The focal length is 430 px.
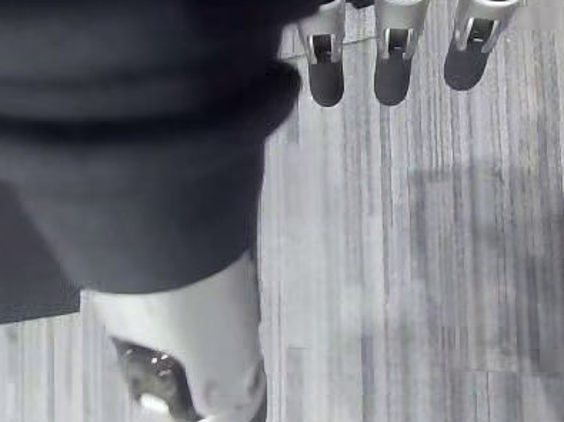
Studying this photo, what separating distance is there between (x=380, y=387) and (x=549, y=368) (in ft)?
0.761

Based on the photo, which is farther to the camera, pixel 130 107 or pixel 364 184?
pixel 364 184

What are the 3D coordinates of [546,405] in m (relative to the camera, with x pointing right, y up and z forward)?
(0.342, -0.253, 0.532)

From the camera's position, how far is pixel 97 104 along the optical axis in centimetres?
4.3

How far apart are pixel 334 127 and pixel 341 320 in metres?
0.316

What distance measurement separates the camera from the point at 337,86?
0.169 metres

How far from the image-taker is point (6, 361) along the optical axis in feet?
3.540

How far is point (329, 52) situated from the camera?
14.8 centimetres

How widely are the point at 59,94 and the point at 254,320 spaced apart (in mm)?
43

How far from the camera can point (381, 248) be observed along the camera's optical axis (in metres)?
0.657

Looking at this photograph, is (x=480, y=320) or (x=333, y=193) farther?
(x=333, y=193)

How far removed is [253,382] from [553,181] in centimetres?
61.3

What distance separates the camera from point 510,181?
58.1cm

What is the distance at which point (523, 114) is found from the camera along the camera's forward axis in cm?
58.2

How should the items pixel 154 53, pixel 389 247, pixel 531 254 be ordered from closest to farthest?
pixel 154 53
pixel 531 254
pixel 389 247

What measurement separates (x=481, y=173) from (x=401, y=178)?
0.117 metres

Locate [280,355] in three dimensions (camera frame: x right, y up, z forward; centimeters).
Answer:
(0.0, -24.1, 72.4)

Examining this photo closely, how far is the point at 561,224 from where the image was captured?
0.545 metres

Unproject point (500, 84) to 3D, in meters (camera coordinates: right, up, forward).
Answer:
(0.319, 0.185, 0.601)

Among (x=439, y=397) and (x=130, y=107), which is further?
(x=439, y=397)

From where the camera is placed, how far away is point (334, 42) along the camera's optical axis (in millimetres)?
145

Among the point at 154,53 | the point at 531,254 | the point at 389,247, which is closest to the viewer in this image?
the point at 154,53

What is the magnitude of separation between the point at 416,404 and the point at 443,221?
267mm
